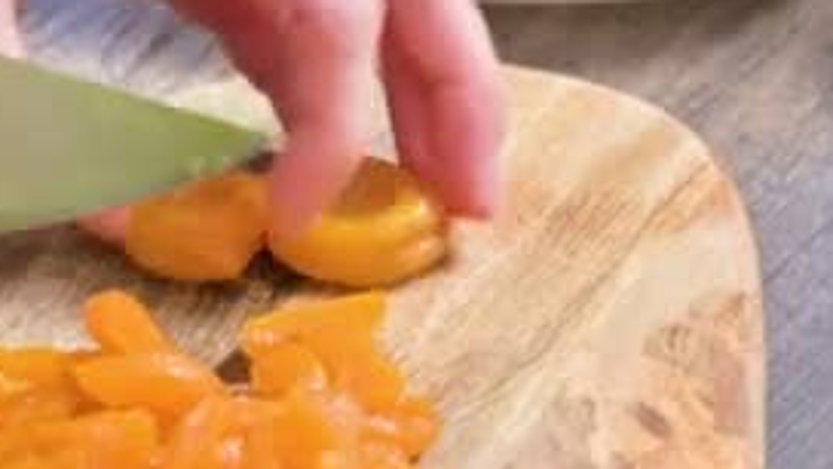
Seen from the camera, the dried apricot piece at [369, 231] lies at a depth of 718 mm.
